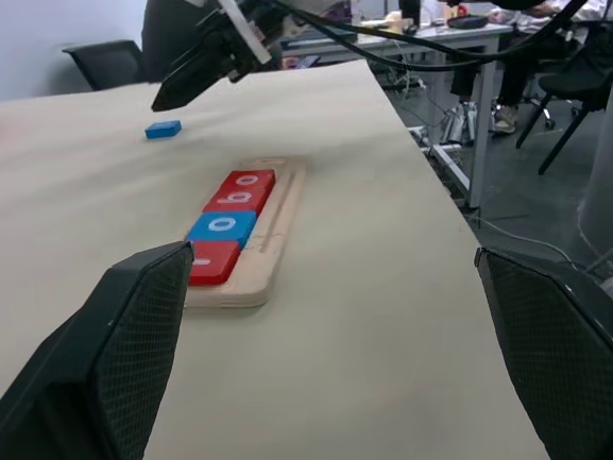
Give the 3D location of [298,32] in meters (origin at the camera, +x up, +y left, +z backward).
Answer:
(0.168, 0.007, -0.351)

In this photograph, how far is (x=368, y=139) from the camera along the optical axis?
0.349 meters

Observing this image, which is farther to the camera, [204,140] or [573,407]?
[204,140]

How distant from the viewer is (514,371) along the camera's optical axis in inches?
3.27

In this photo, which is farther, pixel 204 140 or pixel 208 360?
pixel 204 140

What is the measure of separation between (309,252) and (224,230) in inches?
1.75

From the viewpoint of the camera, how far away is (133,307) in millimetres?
67

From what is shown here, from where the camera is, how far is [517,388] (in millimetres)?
82

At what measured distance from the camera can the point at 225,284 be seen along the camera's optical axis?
0.179m

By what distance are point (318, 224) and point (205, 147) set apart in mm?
172

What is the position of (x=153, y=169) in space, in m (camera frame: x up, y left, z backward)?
(0.050, 0.125, -0.337)

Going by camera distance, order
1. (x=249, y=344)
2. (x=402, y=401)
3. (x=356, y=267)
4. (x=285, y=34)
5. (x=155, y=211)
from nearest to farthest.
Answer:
(x=402, y=401) < (x=249, y=344) < (x=356, y=267) < (x=155, y=211) < (x=285, y=34)

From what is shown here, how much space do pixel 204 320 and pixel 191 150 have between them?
8.87 inches

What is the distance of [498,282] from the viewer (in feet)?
0.296

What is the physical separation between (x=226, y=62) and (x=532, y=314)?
0.343 meters

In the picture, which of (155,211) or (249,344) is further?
(155,211)

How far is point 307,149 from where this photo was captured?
33.8cm

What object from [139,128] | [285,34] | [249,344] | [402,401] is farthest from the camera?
[139,128]

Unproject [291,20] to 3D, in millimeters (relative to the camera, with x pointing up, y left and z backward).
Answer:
(171, 12, -337)

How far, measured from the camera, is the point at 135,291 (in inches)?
2.72

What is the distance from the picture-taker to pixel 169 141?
0.391 m

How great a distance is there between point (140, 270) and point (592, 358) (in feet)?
0.249

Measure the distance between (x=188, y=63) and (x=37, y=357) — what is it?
0.355m
